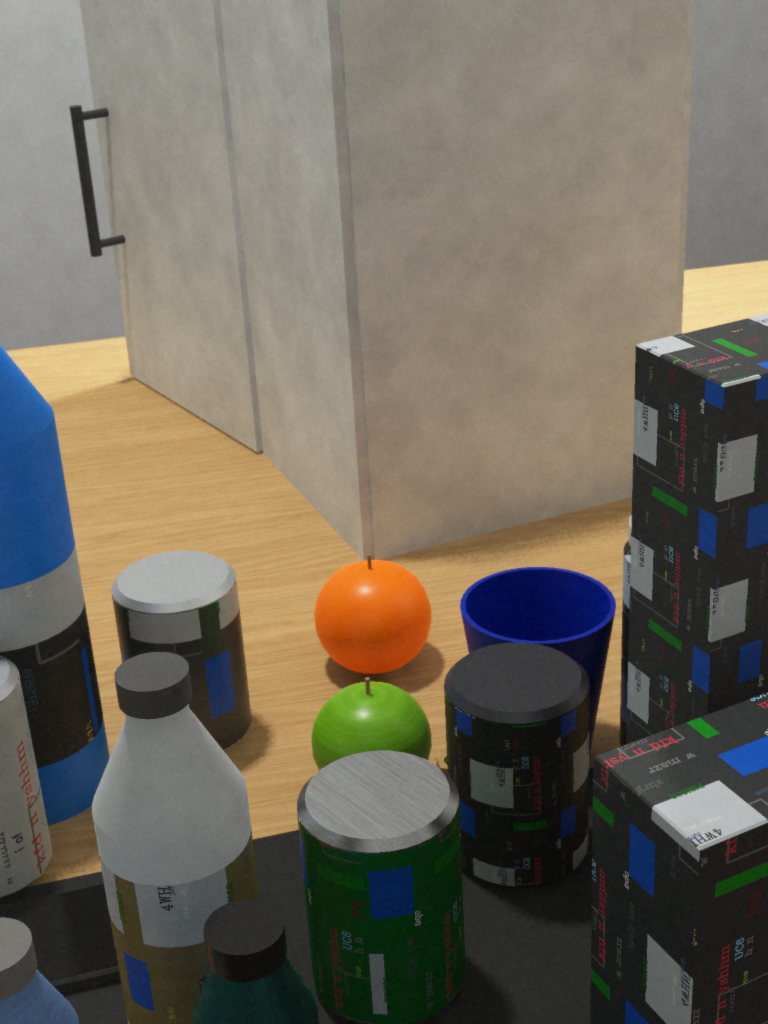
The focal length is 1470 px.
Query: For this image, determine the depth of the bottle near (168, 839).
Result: 59.0 centimeters
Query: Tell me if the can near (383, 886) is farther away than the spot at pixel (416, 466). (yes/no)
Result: No
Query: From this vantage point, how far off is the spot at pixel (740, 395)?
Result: 53.8 centimeters
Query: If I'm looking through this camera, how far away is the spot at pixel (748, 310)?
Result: 158.9 centimeters
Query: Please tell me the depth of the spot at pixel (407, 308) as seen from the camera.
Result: 104.1 centimeters
